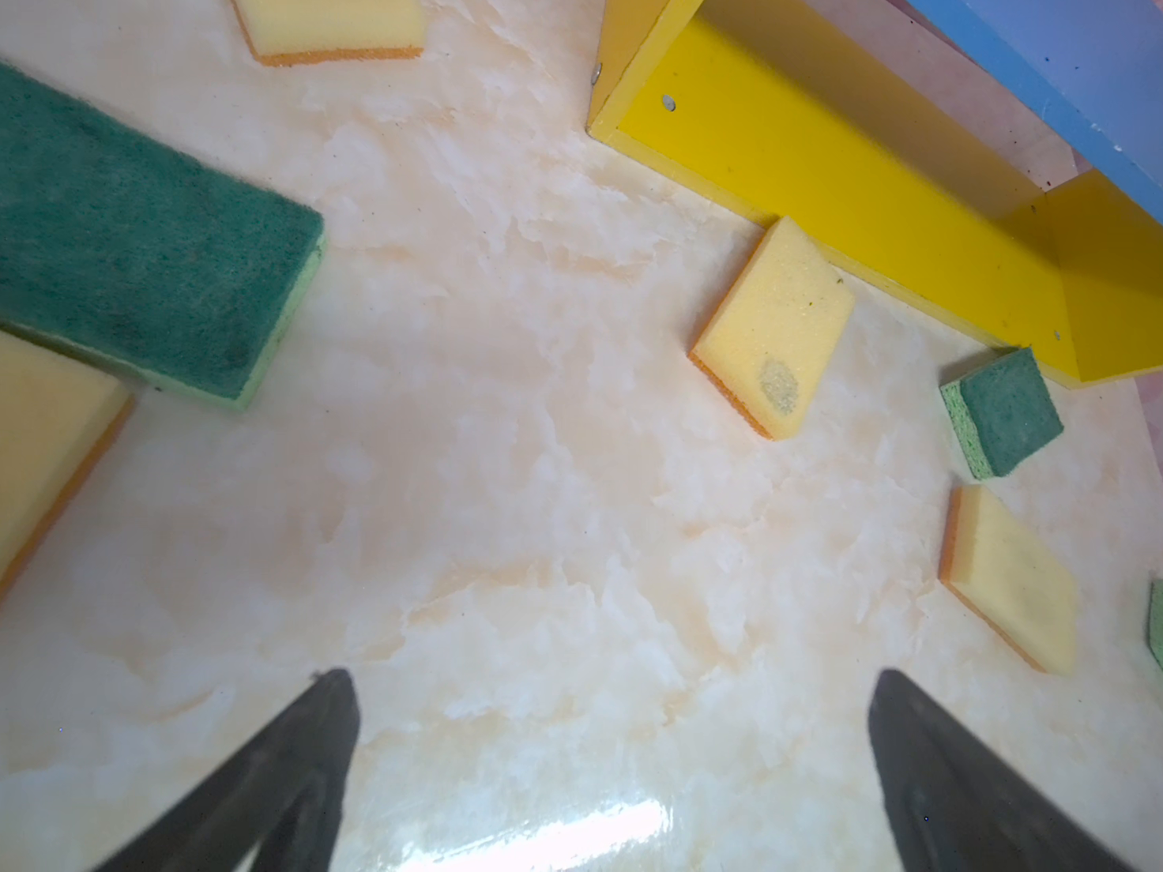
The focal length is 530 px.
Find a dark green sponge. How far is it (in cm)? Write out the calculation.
Position in the image: (40, 218)
Endpoints: (14, 332), (115, 120)
Apparent size = √((115 − 14)² + (332 − 120)²) = 235 px
Actual size ≈ 7.0 cm
Depth = focal length × actual size / apparent size = 530 × 7.0 / 235 = 15.8 cm
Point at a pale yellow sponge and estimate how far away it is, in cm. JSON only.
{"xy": [762, 350], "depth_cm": 28.6}
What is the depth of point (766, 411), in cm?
28.1
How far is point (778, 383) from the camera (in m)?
0.286
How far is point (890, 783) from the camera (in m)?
0.087
